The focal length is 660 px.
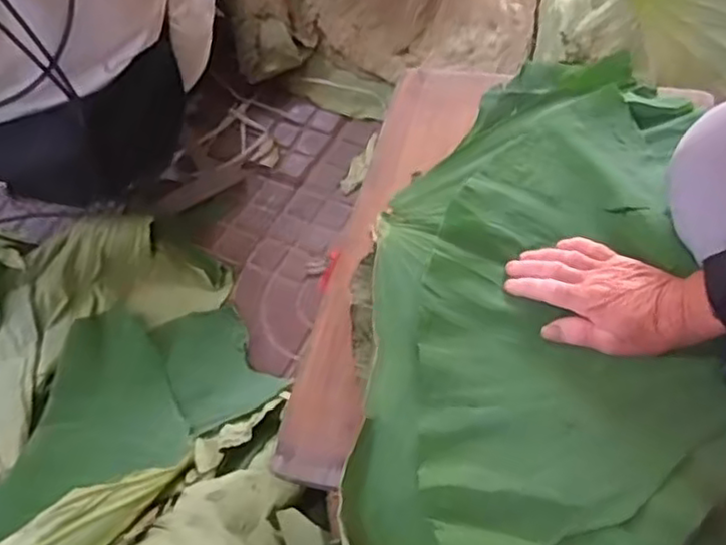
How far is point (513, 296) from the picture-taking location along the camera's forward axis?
544 mm

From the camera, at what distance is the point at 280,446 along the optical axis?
20.88 inches

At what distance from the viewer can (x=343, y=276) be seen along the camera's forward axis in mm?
598

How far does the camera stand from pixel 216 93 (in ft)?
3.840

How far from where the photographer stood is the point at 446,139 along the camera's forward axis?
66.8cm

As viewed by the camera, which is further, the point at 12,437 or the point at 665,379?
the point at 12,437

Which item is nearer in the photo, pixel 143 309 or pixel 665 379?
pixel 665 379

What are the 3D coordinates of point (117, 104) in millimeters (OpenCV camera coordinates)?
(-261, -180, 780)

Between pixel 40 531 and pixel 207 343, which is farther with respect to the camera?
pixel 207 343

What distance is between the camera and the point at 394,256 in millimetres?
579

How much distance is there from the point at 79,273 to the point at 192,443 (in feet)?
1.035

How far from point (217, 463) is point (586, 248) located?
0.420 metres

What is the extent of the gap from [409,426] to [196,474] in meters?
0.288

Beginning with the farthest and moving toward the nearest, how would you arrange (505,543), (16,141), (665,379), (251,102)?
(251,102) → (16,141) → (665,379) → (505,543)

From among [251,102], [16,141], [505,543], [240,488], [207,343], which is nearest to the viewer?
[505,543]

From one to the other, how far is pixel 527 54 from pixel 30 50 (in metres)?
0.666

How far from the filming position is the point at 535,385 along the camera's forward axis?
50.2cm

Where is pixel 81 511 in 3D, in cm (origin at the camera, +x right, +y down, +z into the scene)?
(-24.5, 21.3, 61.3)

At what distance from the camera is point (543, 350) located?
51.8 centimetres

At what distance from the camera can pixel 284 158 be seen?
107.6 cm

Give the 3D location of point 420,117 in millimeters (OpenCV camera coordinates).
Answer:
(63, -159, 698)

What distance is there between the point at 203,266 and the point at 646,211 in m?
0.625

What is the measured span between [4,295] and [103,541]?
0.427 m
